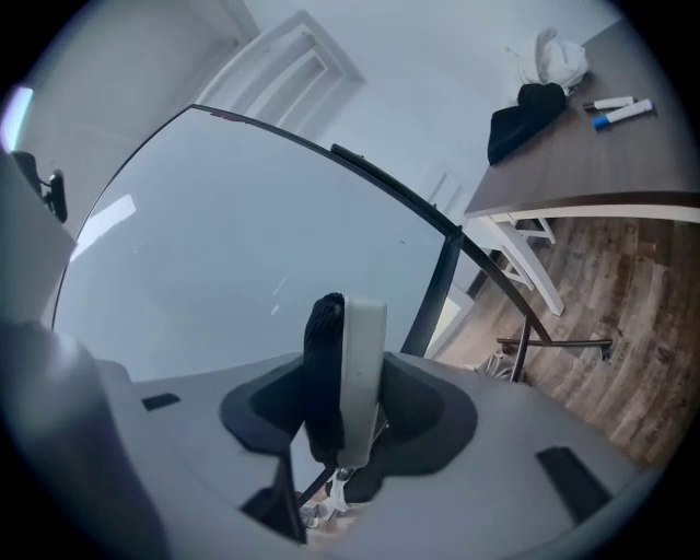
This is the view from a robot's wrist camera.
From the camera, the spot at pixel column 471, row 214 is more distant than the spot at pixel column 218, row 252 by 227mm.
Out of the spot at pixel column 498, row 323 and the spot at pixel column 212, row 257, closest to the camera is the spot at pixel column 212, row 257.
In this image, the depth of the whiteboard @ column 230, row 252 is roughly 232mm.
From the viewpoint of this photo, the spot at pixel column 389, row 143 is 955mm away.
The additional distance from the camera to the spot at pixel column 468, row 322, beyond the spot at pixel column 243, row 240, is 789mm.
